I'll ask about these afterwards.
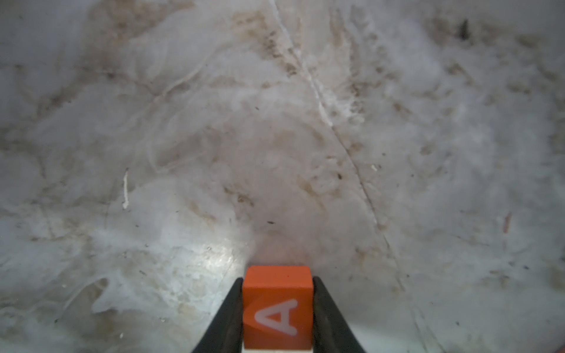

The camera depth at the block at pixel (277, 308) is 8.3 centimetres.
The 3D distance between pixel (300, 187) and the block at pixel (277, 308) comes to 4.9 centimetres.
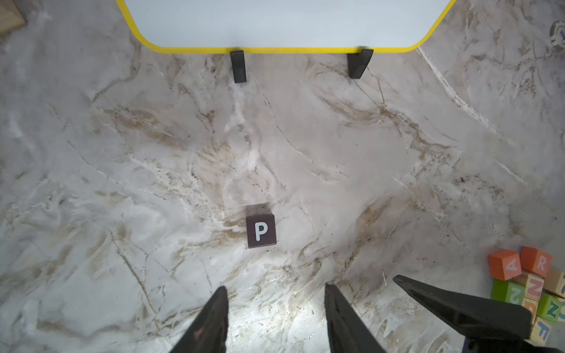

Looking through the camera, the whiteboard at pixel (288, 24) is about 18.5 centimetres away.
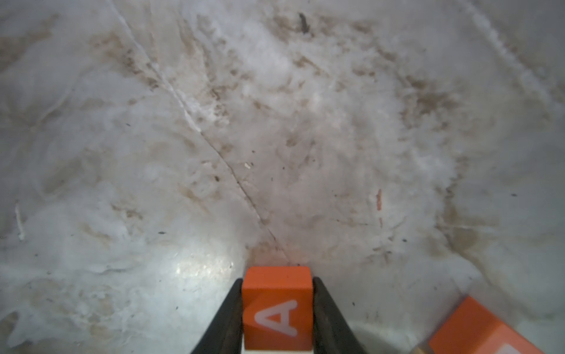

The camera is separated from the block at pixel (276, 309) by 8.3 centimetres.
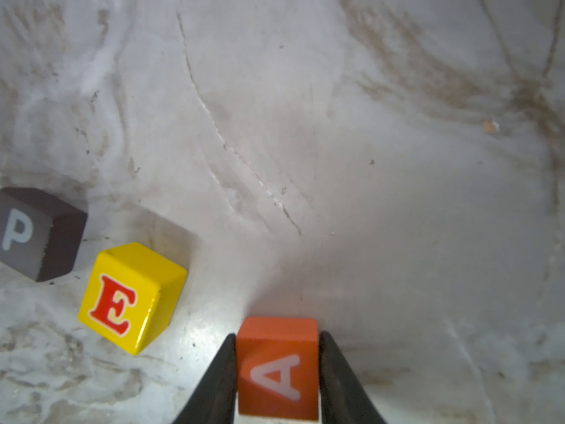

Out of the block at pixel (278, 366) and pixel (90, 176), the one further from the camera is pixel (90, 176).
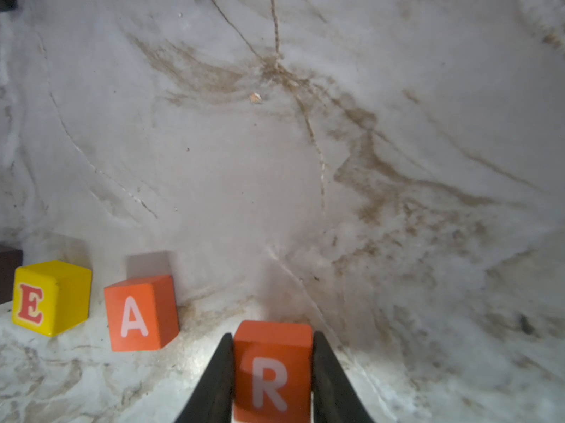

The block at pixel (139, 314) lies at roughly 11.0 centimetres from the camera.
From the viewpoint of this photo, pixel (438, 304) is 10.0 centimetres away.
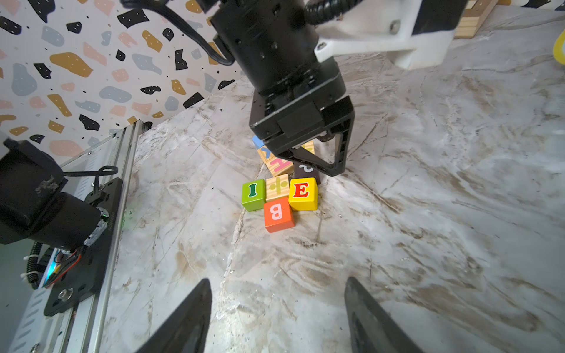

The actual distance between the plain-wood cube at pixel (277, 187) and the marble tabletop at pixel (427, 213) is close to 14.9 centimetres.
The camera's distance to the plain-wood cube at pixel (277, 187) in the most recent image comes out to 23.5 centimetres.
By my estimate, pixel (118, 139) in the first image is 9.6 centimetres from the camera.
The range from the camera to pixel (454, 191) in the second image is 26.3 centimetres.
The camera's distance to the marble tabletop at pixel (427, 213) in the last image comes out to 18.2 centimetres.
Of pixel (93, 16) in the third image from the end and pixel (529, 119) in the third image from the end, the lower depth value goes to pixel (529, 119) in the third image from the end.
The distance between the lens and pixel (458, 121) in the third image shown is 8.5 centimetres.
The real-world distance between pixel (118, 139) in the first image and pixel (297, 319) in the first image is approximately 11.3 centimetres.
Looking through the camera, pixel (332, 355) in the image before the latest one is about 8.1 centimetres away.
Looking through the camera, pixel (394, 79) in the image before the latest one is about 10.1 centimetres away.
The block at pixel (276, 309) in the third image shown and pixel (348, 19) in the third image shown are 11.7 centimetres apart.
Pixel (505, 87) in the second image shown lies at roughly 27.8 centimetres from the camera.
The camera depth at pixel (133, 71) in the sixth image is 46.1 centimetres.
